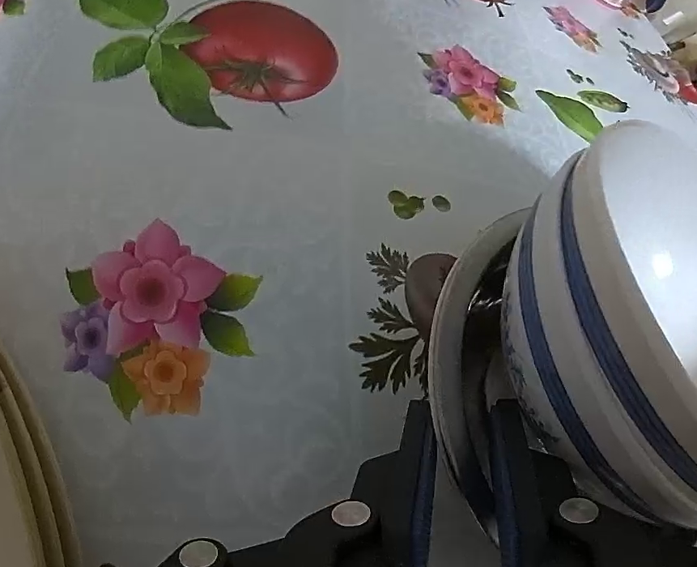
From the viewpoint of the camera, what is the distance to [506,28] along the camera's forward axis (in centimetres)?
26.9

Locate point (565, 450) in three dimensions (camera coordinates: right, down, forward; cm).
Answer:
(4.5, 3.6, 9.4)

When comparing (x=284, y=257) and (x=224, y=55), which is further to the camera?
(x=224, y=55)

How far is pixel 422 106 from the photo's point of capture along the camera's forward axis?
206 mm

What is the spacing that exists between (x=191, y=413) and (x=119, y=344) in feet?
0.089

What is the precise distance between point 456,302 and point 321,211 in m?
0.059

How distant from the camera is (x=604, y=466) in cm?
8.7

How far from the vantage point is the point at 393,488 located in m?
0.086

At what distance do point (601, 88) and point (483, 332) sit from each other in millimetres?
246

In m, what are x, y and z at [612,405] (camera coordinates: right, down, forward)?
(0.048, 0.023, 0.082)

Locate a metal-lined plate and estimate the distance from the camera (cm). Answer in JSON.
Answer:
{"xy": [453, 344], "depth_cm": 12.6}

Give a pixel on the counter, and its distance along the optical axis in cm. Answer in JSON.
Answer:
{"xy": [267, 198], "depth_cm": 16.1}

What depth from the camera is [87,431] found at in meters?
0.114

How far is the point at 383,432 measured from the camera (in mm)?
140

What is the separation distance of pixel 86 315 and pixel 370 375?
0.085 m

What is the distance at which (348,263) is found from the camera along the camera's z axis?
0.528 ft

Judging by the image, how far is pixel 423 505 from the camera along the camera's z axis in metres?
0.083

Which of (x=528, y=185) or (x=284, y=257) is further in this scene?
(x=528, y=185)

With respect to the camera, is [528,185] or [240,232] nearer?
[240,232]
